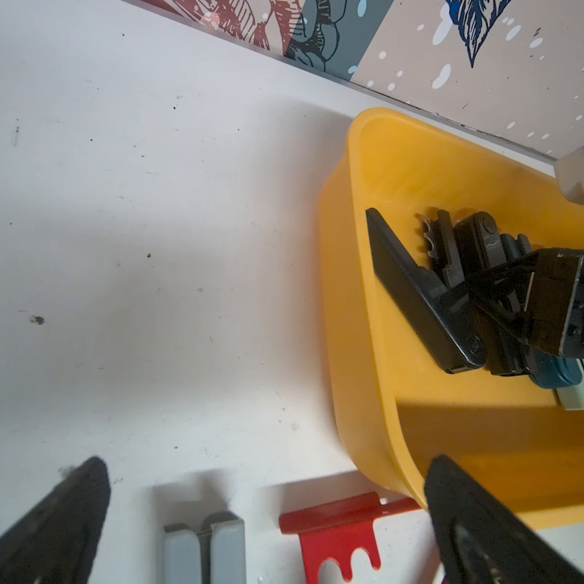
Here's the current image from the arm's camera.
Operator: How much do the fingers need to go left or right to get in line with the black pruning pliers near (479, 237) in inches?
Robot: right: 7.6 in
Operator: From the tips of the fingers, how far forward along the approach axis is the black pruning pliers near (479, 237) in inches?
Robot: approx. 8.6 in
